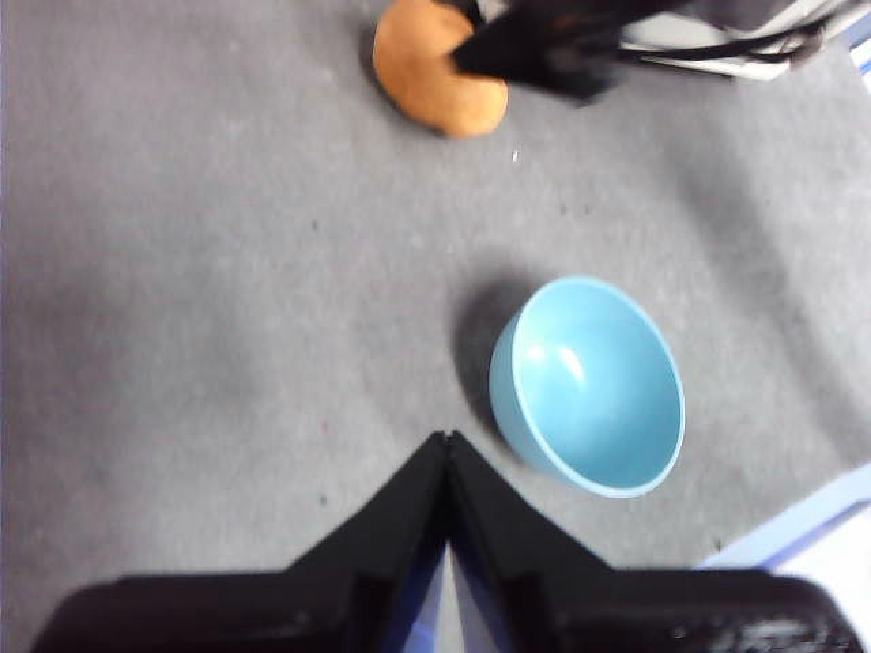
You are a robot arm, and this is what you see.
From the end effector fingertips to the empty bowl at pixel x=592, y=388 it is 11 inches.
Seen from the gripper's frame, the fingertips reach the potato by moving 0 inches left, 3 inches up and 12 inches forward.
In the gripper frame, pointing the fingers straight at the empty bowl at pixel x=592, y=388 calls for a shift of 4 inches right and 4 inches down.
